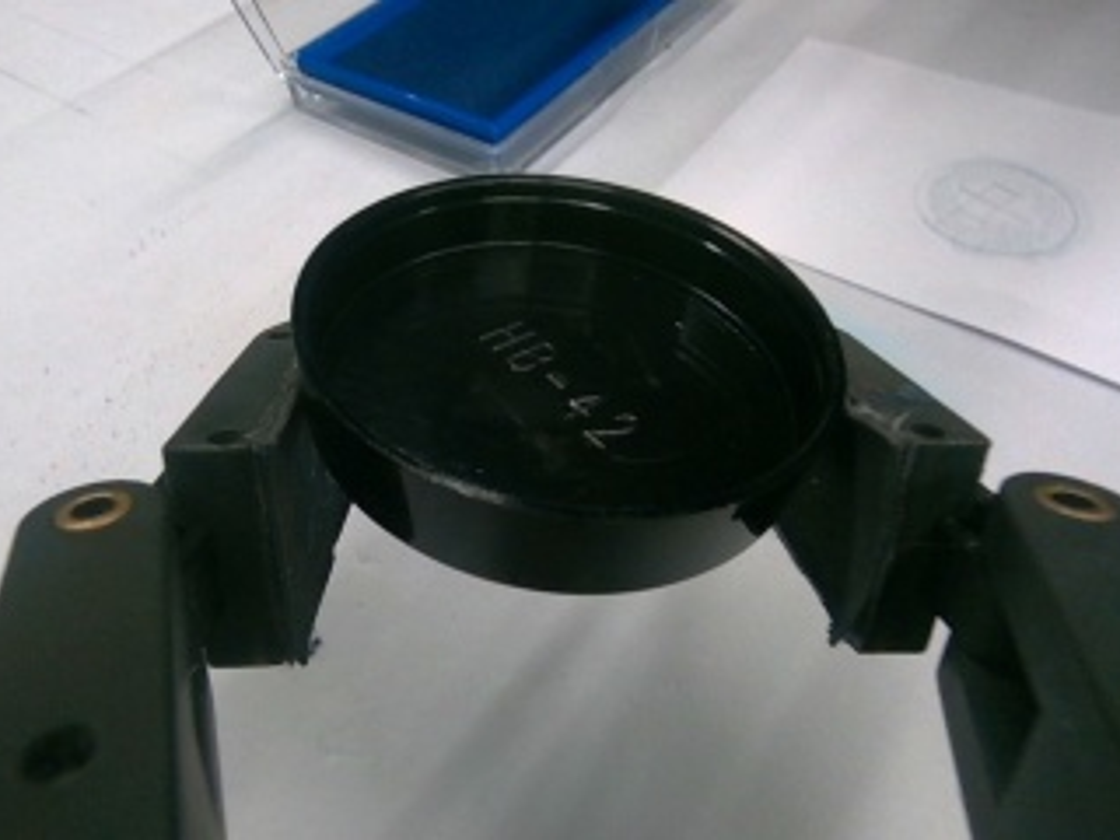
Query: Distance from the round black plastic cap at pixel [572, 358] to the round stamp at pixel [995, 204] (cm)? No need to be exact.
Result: 16
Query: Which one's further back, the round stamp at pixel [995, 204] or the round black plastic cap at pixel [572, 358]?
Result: round stamp
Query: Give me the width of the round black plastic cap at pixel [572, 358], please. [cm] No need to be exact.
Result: 6
